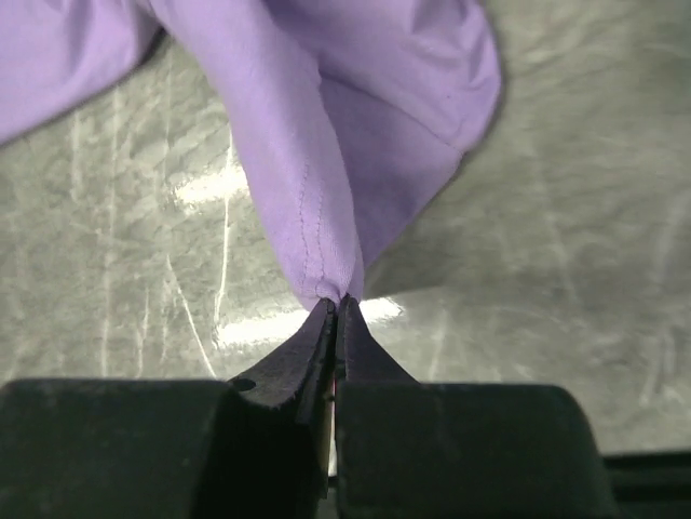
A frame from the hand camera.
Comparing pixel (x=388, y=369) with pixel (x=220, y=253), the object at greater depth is pixel (x=220, y=253).
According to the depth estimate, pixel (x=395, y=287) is 22.1 centimeters from the camera.
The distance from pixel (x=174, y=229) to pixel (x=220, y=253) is 3.3 centimeters.
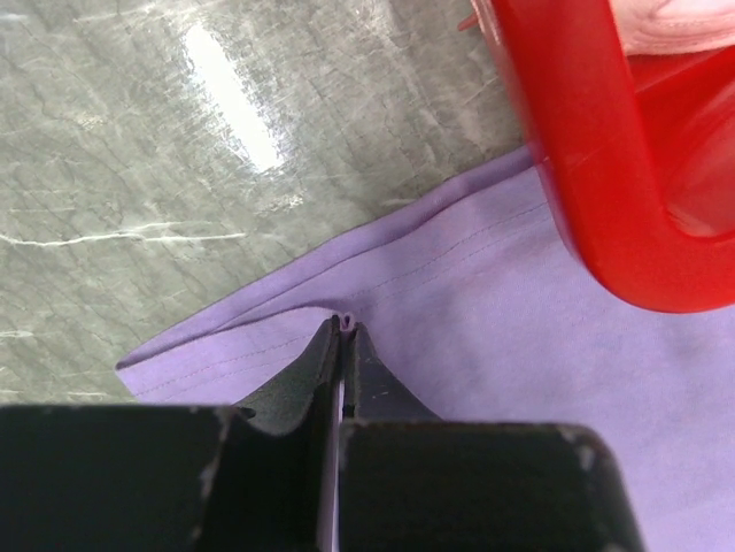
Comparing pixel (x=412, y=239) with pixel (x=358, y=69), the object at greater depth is pixel (x=412, y=239).
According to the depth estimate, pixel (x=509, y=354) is 17.1 centimeters from the camera.
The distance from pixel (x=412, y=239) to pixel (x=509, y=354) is 6.0 centimeters.
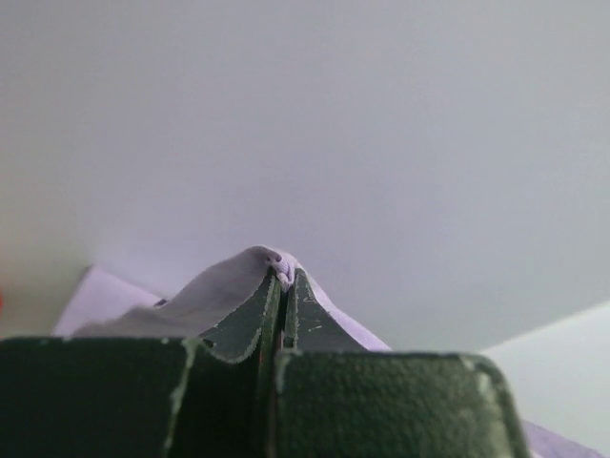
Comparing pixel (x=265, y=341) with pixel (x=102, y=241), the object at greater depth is pixel (x=102, y=241).
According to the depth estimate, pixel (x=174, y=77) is 27.9 centimeters from the camera.
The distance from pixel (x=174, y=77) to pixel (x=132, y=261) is 24.4 centimeters.
